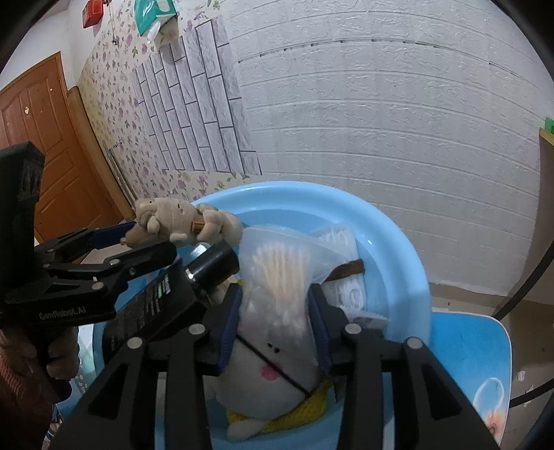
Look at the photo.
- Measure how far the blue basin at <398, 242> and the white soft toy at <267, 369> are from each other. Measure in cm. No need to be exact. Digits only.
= 12
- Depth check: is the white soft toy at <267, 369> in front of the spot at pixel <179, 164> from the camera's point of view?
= Yep
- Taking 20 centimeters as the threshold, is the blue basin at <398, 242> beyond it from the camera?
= Nope
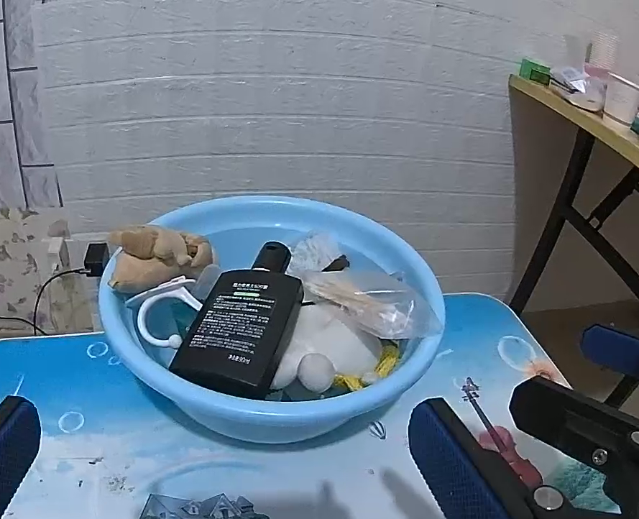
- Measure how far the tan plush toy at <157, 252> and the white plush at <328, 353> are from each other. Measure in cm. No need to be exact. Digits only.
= 13
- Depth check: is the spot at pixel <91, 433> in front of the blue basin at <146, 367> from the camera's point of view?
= Nope
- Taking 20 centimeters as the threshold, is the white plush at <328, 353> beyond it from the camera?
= Yep
